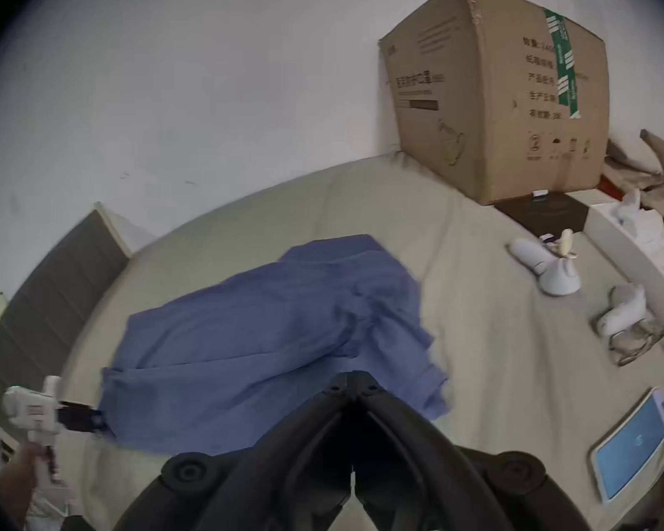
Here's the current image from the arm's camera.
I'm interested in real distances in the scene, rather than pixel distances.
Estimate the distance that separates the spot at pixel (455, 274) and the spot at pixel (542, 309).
140 mm
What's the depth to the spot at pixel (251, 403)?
245 mm
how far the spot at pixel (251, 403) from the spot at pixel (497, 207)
574 mm
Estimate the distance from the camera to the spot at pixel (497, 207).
423 mm
